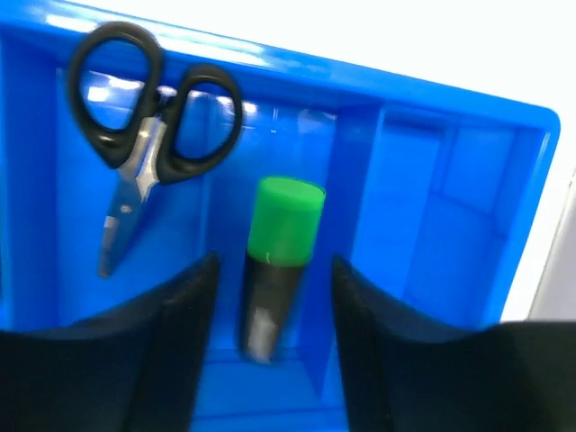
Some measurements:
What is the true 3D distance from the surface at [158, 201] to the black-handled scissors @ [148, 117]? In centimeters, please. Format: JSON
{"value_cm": 9.0}

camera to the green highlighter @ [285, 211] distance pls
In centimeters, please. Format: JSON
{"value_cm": 16.1}

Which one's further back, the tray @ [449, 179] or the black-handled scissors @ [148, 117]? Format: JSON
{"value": "tray"}

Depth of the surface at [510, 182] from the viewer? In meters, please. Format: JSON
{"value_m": 0.195}

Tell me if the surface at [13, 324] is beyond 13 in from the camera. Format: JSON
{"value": false}

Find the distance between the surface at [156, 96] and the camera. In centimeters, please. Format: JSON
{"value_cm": 12.8}

